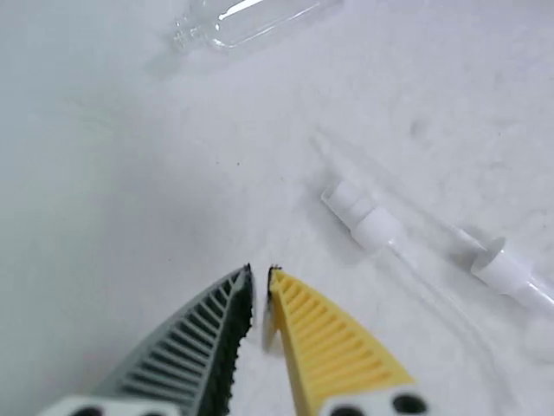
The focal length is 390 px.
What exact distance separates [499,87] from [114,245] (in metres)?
0.219

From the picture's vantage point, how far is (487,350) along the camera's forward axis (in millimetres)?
185

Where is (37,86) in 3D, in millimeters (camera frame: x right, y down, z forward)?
(-130, -66, 222)

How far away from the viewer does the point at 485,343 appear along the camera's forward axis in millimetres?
185

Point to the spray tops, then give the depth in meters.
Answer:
(363, 217), 0.198 meters

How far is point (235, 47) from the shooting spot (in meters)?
0.223

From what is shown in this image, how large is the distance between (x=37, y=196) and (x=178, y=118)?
0.281 ft

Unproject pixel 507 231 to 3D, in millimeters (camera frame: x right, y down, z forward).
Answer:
(118, 14, 194)

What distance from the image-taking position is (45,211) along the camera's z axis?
209mm

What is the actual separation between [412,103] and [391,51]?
0.107ft

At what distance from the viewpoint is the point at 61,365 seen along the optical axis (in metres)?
0.195

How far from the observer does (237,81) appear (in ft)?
0.710

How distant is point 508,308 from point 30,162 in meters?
0.254

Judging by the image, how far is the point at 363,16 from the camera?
22.5cm

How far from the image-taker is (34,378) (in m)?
0.195
